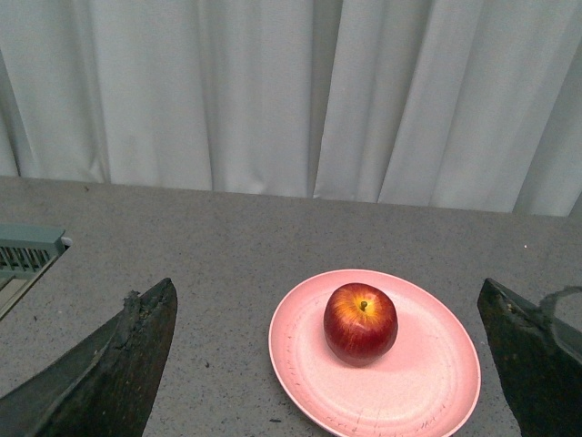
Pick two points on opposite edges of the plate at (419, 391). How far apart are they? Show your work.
Actual size ≈ 22.3 cm
Opposite edges: (270, 353), (476, 353)
Size in pixels = 476 - 270 = 206 px
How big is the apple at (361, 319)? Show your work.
Actual size ≈ 8.5 cm
Opposite edges: (361, 283), (361, 366)
Size in pixels = 366 - 283 = 83 px
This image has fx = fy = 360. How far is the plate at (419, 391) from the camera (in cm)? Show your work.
Depth = focal length * actual size / size in pixels = 360 * 22.3 / 206 = 39.0 cm
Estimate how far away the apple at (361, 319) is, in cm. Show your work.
Depth = focal length * actual size / size in pixels = 360 * 8.5 / 83 = 36.9 cm
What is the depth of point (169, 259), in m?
0.54
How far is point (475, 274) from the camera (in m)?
0.55
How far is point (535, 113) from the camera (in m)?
0.60
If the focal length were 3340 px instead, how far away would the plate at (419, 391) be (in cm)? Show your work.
Depth = focal length * actual size / size in pixels = 3340 * 22.3 / 206 = 361.6 cm
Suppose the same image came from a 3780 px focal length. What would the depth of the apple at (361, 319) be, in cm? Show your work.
Depth = focal length * actual size / size in pixels = 3780 * 8.5 / 83 = 387.1 cm
